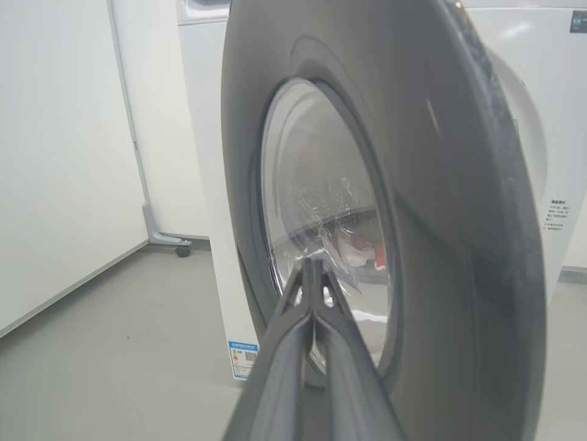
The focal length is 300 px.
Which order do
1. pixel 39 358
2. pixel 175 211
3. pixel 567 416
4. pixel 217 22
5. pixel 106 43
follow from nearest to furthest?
pixel 217 22 < pixel 567 416 < pixel 39 358 < pixel 106 43 < pixel 175 211

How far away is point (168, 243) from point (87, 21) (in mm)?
833

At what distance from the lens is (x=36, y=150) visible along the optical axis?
859mm

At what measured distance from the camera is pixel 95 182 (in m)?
1.05

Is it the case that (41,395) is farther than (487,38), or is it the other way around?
(41,395)

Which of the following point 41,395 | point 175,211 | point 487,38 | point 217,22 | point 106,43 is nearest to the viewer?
point 487,38

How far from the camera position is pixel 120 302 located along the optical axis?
3.291 feet

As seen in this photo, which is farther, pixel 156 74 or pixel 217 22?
pixel 156 74

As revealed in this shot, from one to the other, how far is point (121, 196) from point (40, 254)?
1.151 ft

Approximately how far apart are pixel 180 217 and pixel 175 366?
703mm

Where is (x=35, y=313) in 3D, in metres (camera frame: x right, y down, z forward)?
(-0.767, 0.277, 0.880)

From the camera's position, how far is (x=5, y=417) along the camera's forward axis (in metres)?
0.60

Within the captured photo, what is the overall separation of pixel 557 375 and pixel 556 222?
1.706 feet

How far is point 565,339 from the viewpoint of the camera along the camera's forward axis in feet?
2.53

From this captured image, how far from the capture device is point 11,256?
80.9 centimetres

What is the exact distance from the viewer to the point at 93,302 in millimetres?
1001

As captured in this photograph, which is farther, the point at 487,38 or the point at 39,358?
the point at 39,358

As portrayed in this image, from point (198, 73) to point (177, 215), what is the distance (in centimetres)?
94.0

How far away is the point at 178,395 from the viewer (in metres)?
0.66

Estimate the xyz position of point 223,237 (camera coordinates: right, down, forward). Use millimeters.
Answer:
(-125, 32, 543)

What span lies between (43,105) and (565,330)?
5.398 feet

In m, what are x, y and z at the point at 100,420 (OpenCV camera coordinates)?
(-0.402, 0.416, 0.602)

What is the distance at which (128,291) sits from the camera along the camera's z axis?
1066 mm
